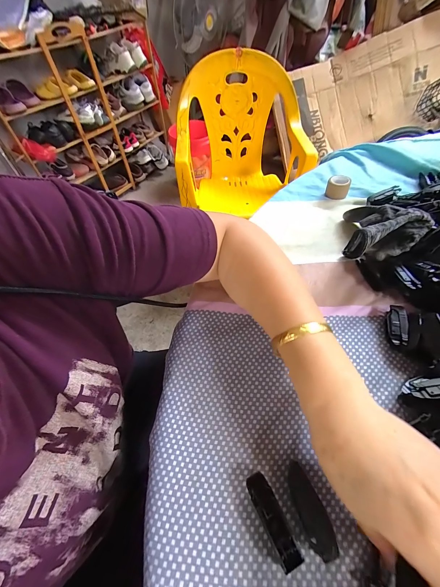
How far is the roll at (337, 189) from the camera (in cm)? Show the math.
Edge pixels: (325, 187), (349, 187)
True span ≈ 3.9 cm
Span in the image = 349 - 325 = 24 px
Focal length ≈ 240 px
Depth = focal length · true span / span in the image = 240 · 3.9 / 24 = 39.0 cm
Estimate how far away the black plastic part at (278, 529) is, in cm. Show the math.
Edge pixels: (252, 474), (295, 568)
True span ≈ 7.7 cm
Span in the image = √((295 - 252)² + (568 - 474)²) = 103 px
Depth = focal length · true span / span in the image = 240 · 7.7 / 103 = 17.9 cm
